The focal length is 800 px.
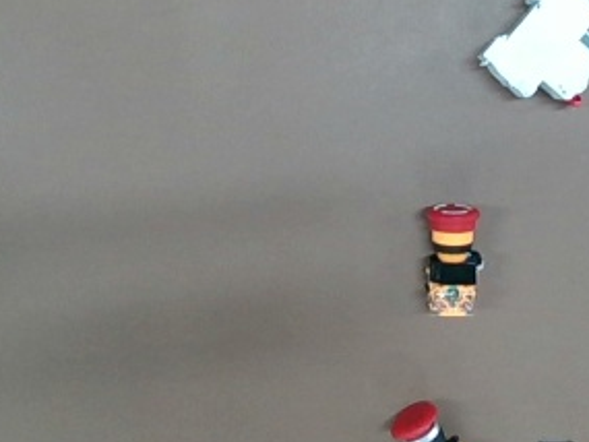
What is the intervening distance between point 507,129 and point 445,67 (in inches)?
2.52

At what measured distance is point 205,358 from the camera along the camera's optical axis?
24.40 inches

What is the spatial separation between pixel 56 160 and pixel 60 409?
0.632ft

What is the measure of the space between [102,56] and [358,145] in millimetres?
199

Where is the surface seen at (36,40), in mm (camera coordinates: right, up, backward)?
(-189, 133, -593)

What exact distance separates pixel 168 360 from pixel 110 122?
0.184m

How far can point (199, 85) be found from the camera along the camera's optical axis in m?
0.587

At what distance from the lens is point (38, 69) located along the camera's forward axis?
0.596 meters

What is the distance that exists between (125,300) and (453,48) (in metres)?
0.308

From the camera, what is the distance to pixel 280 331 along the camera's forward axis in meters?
0.611

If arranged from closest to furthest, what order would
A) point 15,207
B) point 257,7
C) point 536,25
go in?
point 536,25 < point 257,7 < point 15,207

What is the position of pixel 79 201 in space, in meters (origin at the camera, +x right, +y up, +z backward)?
(-0.159, 0.015, -0.609)

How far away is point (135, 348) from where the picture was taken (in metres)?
0.623

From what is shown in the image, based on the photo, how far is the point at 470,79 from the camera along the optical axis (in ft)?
1.863

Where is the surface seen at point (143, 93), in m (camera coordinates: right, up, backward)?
(-0.110, 0.094, -0.592)

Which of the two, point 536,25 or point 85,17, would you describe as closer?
point 536,25

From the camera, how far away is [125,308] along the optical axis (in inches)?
24.38

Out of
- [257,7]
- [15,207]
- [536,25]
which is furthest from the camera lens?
[15,207]

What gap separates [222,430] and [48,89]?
288 mm

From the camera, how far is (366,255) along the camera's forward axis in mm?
596

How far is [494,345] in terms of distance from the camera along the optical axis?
23.53 inches

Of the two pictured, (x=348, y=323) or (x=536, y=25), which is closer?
(x=536, y=25)
